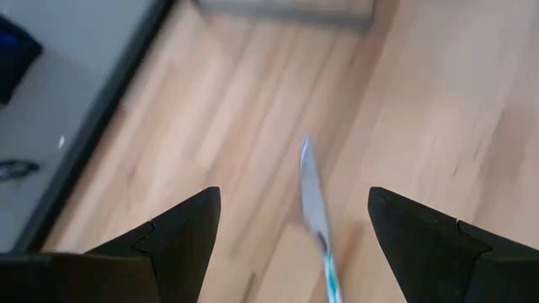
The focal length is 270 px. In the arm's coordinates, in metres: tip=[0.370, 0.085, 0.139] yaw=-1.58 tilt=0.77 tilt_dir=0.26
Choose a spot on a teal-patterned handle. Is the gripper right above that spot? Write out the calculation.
Teal-patterned handle: pixel (332, 282)
Where the gripper would land: (324, 234)
Offset right in the image: about 0.003 m
Offset up in the image: about -0.038 m
Image right, in the arm's axes = (cos(yaw), sin(yaw)) = (cos(-1.58), sin(-1.58)) = (-0.009, -1.000)
Image up, in the arm's axes = (-sin(yaw), cos(yaw)) = (1.000, -0.009)
Move = offset right * image right + offset up * image up = 0.003 * (-0.009, -1.000) + (-0.038) * (1.000, -0.009) = (-0.038, -0.003) m
Goal = tip + move = (0.370, 0.085) + (-0.038, -0.003) = (0.332, 0.082) m
Distance to move = sqrt((-0.038)^2 + (-0.003)^2) = 0.038 m
Lined up (within 0.02 m)? 0.038 >= 0.02, so no
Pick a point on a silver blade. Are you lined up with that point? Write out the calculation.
Silver blade: pixel (313, 207)
Where the gripper would land: (324, 234)
Offset right in the image: about -0.007 m
Offset up in the image: about 0.024 m
Image right, in the arm's axes = (cos(yaw), sin(yaw)) = (cos(-1.58), sin(-1.58)) = (-0.009, -1.000)
Image up, in the arm's axes = (-sin(yaw), cos(yaw)) = (1.000, -0.009)
Move = offset right * image right + offset up * image up = -0.007 * (-0.009, -1.000) + 0.024 * (1.000, -0.009) = (0.024, 0.007) m
Goal = tip + move = (0.370, 0.085) + (0.024, 0.007) = (0.394, 0.092) m
Distance to move = sqrt(0.024^2 + 0.007^2) = 0.025 m
Lined up (within 0.02 m)? 0.025 >= 0.02, so no
